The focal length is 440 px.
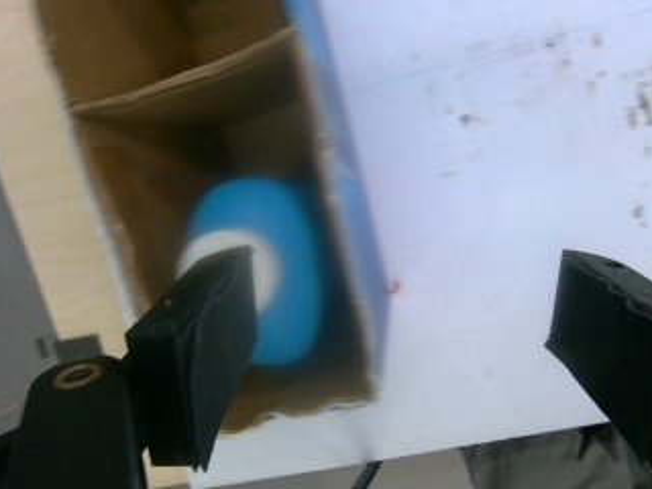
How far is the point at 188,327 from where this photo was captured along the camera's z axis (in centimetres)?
6.8

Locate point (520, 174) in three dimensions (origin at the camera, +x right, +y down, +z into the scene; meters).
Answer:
(0.142, -0.051, 0.313)

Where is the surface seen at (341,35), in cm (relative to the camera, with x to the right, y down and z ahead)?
(1.1, -15.0, 31.5)

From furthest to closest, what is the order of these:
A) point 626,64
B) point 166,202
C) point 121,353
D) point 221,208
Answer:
point 121,353 > point 626,64 > point 166,202 > point 221,208

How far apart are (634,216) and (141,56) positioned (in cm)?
34.2

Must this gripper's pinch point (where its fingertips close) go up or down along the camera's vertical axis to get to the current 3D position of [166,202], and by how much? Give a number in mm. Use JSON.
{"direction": "up", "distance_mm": 28}

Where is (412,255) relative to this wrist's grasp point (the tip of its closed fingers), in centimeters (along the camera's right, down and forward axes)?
(4.8, 0.2, 22.2)

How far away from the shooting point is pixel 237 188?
18.6cm

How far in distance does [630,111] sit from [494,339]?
0.631 ft

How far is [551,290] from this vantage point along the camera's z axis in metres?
0.32

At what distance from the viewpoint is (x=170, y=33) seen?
29.1 cm

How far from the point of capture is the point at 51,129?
0.37 metres

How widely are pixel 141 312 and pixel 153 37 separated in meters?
0.17

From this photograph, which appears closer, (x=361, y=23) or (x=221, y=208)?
(x=221, y=208)

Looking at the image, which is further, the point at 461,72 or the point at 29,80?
the point at 29,80

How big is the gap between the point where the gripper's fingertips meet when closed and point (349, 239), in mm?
76

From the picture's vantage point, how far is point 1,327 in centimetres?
110.6

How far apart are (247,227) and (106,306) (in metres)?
0.28

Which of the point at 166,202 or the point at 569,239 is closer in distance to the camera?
the point at 166,202

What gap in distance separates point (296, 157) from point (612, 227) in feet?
0.79

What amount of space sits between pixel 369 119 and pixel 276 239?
0.18m

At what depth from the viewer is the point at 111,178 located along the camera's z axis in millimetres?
194

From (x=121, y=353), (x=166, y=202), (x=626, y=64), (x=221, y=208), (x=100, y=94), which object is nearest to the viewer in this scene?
(x=221, y=208)

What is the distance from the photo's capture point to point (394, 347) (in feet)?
1.14

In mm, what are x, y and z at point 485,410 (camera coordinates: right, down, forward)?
(129, 134, 346)

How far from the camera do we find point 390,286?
0.34 meters

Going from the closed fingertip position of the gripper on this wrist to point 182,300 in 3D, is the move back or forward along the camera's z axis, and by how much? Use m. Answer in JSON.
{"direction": "back", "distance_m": 0.036}
